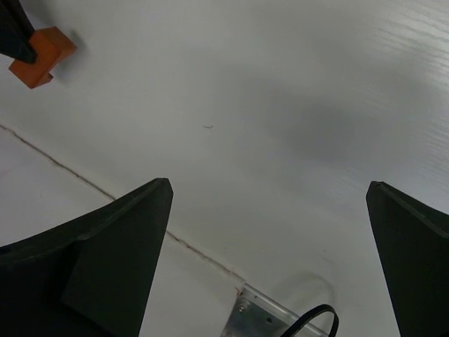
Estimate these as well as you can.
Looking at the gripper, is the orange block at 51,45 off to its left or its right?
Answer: left
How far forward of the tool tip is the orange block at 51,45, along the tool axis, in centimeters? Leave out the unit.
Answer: 21.9
